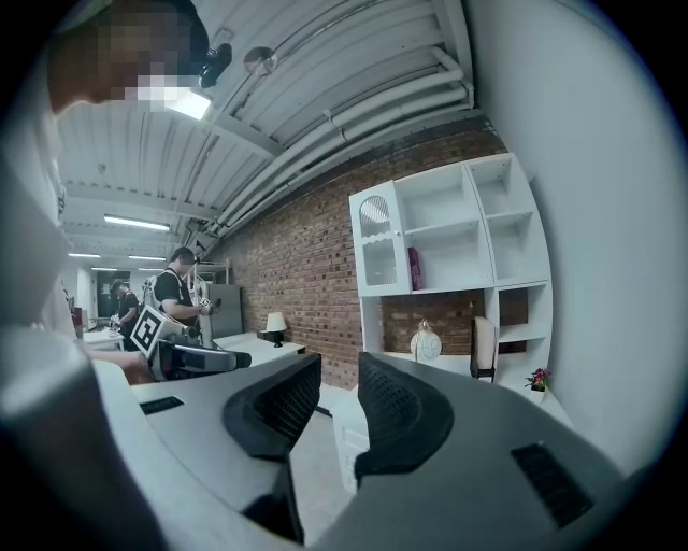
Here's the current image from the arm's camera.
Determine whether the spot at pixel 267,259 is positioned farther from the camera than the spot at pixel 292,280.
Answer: yes
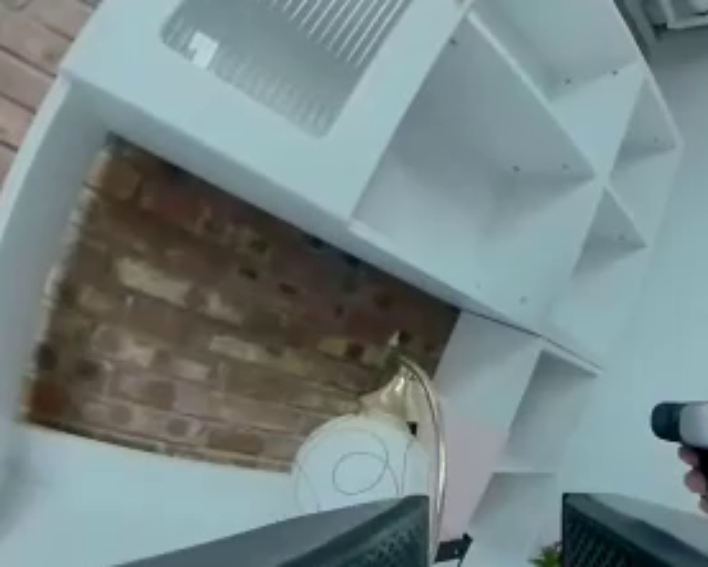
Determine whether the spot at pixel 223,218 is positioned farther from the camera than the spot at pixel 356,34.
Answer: yes
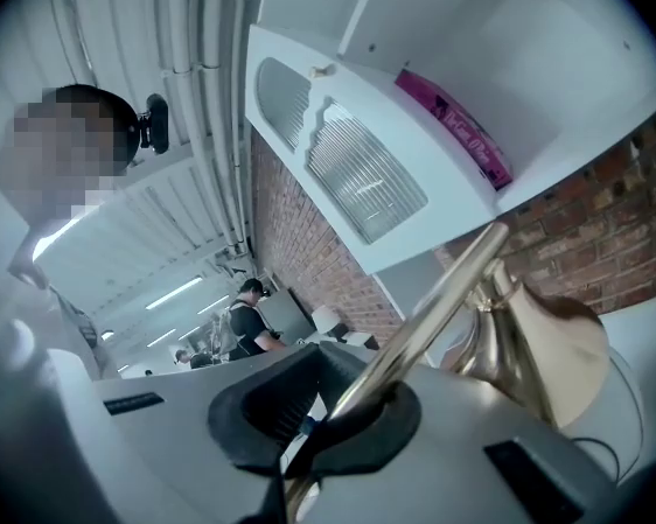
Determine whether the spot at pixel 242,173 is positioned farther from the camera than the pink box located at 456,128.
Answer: yes
